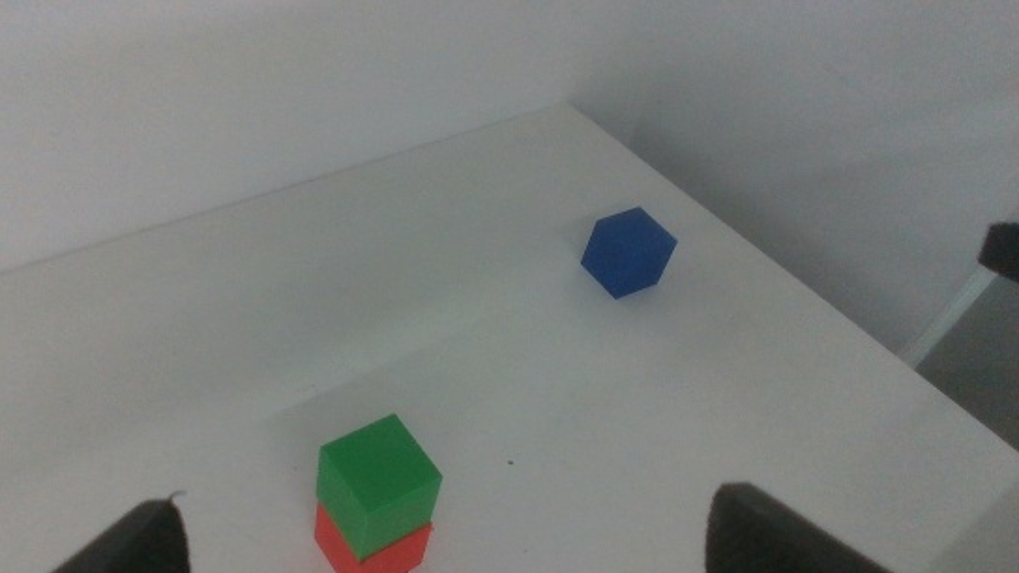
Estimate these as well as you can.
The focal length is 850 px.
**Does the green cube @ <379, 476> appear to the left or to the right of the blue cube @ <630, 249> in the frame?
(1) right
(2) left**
2

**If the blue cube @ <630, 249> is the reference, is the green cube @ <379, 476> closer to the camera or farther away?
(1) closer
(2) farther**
1

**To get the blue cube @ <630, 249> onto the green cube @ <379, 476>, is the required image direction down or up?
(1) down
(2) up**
1

